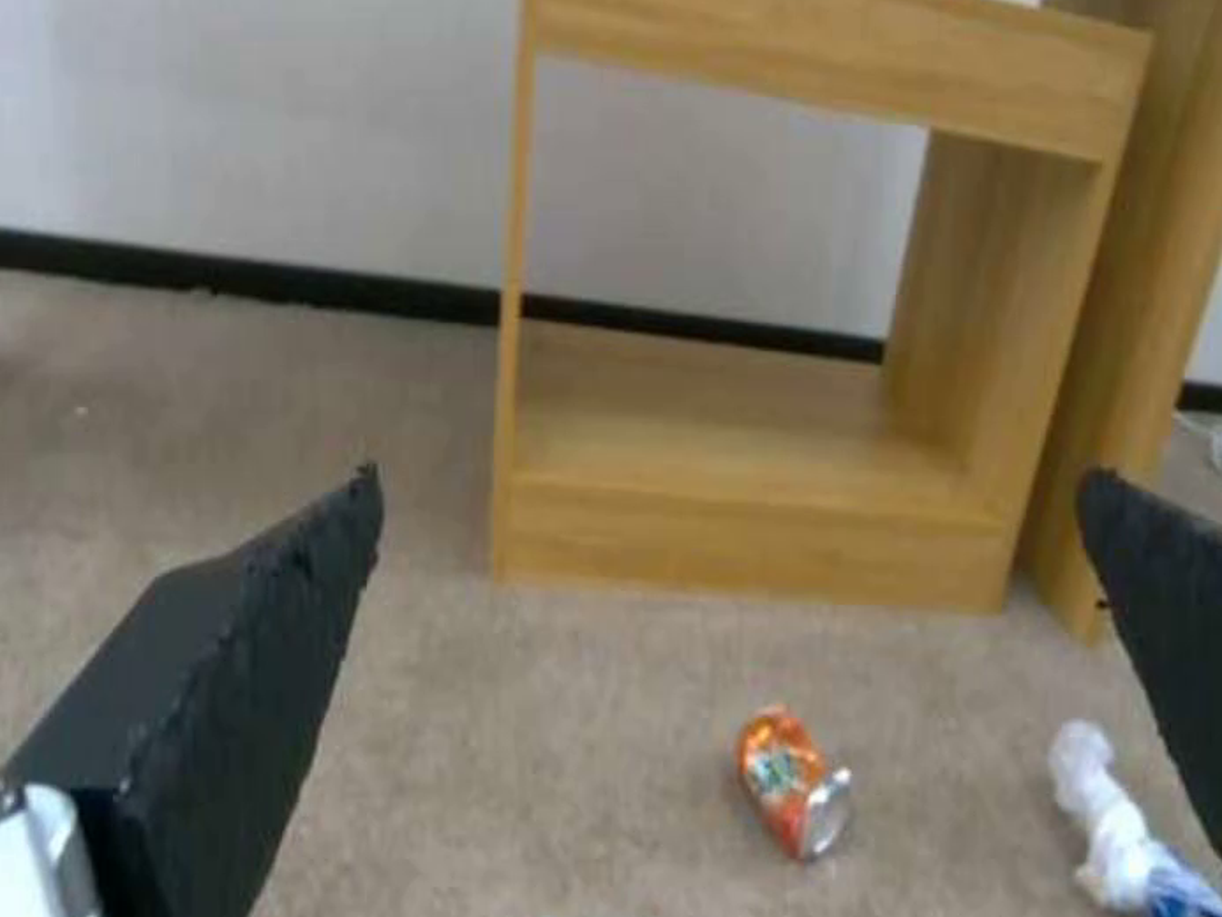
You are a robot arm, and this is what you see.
(1) The can width, in cm? Answer in JSON.
Solution: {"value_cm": 6.5}
(2) What's the spatial distance between the small wooden shelf and the crumpled paper, in cm? Answer in JSON.
Solution: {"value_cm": 92.4}
(3) What's the camera depth reading for the small wooden shelf, in cm? Answer in JSON.
Solution: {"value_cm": 141.8}
